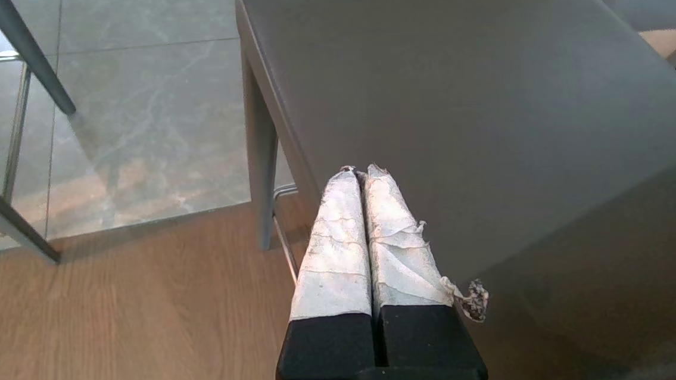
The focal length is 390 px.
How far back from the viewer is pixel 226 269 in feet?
2.65

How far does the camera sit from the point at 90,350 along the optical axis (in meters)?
0.68

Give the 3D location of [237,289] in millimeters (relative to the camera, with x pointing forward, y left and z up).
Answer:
(787, 209, -206)

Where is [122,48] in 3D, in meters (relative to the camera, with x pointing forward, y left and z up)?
(1.139, 0.645, 0.424)

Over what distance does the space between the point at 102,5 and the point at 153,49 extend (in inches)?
11.25

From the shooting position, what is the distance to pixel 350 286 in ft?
0.28

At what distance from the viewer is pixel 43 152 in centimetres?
89.4

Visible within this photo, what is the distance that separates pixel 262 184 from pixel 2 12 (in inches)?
24.40

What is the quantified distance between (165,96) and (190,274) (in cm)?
53.6

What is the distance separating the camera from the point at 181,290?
0.77m

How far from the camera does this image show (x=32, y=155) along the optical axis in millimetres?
888

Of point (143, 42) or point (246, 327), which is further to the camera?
point (143, 42)

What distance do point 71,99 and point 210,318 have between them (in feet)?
2.37

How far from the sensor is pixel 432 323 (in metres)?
0.08

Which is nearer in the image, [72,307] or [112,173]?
[72,307]

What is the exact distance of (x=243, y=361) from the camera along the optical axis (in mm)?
713

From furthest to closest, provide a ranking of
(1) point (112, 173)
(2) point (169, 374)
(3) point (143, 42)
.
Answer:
(3) point (143, 42), (1) point (112, 173), (2) point (169, 374)

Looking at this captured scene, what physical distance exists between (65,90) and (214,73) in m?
0.40

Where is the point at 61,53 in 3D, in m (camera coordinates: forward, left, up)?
(1.088, 0.798, 0.393)

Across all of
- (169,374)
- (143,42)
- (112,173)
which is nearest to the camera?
(169,374)

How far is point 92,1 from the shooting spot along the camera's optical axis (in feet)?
4.08

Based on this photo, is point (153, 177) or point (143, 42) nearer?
point (153, 177)

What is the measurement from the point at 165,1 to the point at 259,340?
117.3cm
